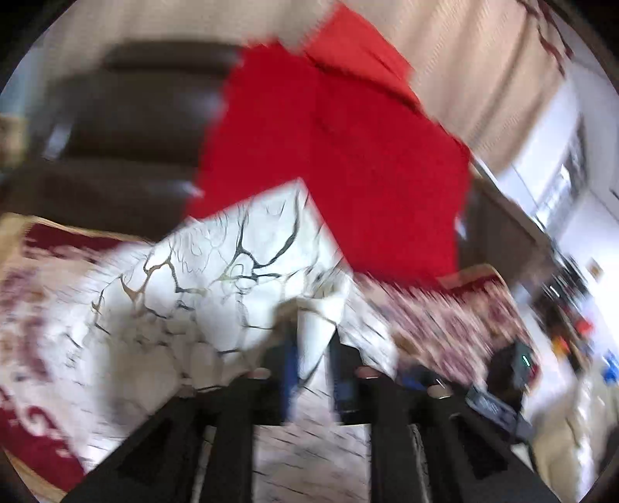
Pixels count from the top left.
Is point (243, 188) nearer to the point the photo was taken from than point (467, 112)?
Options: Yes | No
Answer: Yes
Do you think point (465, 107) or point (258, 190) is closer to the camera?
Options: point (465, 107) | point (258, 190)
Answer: point (258, 190)
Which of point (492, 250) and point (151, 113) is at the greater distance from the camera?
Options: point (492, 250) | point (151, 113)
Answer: point (492, 250)
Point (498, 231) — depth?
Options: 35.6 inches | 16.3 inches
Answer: 35.6 inches
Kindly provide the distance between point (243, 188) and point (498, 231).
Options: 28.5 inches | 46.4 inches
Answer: 46.4 inches
